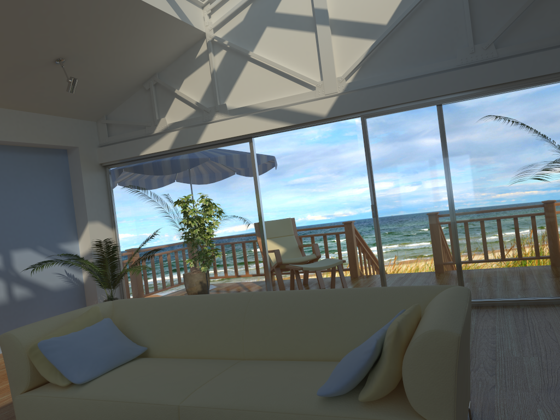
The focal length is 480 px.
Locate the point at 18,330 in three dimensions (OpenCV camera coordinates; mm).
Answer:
(-1462, 671, 2710)

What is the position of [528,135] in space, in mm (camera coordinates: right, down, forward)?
(2209, -658, 4309)

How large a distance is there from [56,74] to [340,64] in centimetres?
294

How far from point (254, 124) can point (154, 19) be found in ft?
4.81

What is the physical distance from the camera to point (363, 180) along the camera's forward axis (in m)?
11.5

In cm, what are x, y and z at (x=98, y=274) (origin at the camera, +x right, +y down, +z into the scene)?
(-198, 70, 527)

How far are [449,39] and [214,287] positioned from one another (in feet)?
12.1

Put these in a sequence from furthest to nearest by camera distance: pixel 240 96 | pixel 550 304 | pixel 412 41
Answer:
1. pixel 240 96
2. pixel 412 41
3. pixel 550 304

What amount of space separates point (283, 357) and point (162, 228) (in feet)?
12.5

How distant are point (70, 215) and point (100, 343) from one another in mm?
3687

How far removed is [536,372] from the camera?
2852mm

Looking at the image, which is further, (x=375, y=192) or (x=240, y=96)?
(x=240, y=96)

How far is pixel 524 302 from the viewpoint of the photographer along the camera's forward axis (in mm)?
4378

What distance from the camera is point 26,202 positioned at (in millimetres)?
5493

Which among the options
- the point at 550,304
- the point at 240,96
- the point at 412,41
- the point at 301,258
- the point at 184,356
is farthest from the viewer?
the point at 301,258

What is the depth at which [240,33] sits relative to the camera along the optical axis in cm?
545

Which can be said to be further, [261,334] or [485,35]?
[485,35]

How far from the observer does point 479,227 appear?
4518 mm

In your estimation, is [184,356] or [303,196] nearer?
[184,356]

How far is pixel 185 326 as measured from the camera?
292 cm

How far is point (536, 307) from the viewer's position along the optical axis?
4.27 m

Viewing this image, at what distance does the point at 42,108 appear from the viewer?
547 cm

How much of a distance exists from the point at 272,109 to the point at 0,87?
108 inches
